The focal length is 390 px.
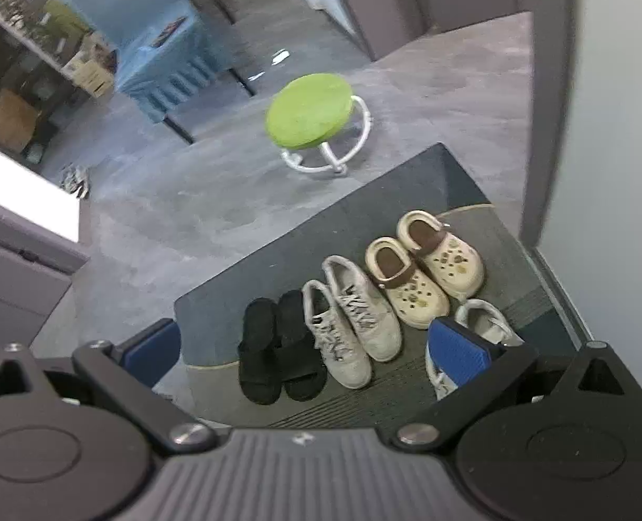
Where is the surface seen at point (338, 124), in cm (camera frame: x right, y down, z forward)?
(4.9, -36.3, 99.4)

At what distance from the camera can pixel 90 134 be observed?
6.698ft

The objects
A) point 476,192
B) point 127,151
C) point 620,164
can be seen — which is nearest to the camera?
point 620,164

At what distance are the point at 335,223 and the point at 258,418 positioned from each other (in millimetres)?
577

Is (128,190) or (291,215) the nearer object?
(291,215)

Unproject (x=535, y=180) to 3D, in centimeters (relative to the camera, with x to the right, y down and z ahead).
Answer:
(38.1, -13.5, 60.1)

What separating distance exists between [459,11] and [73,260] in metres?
1.86

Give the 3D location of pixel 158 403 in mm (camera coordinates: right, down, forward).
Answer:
(-31, 28, 67)

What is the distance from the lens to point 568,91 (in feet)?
1.19

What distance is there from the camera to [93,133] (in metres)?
2.02

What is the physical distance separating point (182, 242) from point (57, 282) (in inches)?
28.43

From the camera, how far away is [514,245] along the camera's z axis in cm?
84.8

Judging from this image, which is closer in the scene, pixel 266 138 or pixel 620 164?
pixel 620 164

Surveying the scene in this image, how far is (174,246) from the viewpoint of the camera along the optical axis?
4.392 ft

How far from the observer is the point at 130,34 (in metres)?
1.22

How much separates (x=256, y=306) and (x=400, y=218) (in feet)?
1.53

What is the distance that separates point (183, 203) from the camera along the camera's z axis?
1.40 meters

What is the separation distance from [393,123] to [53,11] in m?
2.75

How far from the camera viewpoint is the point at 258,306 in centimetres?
108.5

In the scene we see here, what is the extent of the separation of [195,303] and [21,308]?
1.00m

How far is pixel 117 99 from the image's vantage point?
79.68 inches

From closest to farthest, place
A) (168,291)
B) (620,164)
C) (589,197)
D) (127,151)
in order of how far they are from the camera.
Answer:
(620,164)
(589,197)
(168,291)
(127,151)

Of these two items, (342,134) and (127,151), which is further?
(127,151)
